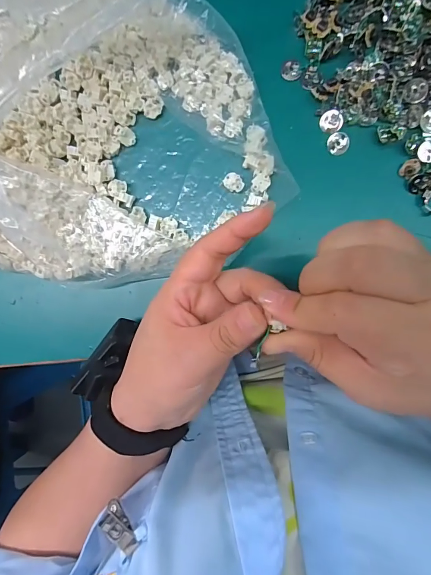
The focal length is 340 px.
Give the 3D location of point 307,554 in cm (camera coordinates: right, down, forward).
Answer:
(4.7, 13.8, 17.4)

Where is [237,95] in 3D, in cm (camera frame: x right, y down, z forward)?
(1.7, -14.5, 26.5)

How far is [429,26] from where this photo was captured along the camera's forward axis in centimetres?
24.2

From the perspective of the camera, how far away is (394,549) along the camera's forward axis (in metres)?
0.17

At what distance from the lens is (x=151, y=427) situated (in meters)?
0.21

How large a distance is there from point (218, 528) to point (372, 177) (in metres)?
0.26

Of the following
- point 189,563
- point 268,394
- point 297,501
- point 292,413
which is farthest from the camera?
point 268,394

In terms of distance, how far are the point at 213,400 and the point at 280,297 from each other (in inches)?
6.52

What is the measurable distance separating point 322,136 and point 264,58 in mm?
76

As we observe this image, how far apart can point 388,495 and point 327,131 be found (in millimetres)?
242

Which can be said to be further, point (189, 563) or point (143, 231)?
point (143, 231)

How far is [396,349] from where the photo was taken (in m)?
0.14

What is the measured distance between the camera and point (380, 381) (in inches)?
6.45

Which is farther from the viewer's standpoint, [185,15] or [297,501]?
[185,15]

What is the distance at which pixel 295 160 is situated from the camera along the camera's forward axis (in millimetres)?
268

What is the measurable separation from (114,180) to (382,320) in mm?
223

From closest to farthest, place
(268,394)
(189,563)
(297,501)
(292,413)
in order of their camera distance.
1. (189,563)
2. (297,501)
3. (292,413)
4. (268,394)

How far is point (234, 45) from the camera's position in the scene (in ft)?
0.83

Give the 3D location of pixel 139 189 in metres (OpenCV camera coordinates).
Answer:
(-0.062, -0.079, 0.281)

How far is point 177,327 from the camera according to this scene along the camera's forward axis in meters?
0.19

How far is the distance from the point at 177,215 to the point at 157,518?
0.680ft

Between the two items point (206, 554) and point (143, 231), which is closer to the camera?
point (206, 554)

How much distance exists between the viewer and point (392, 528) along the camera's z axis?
177mm
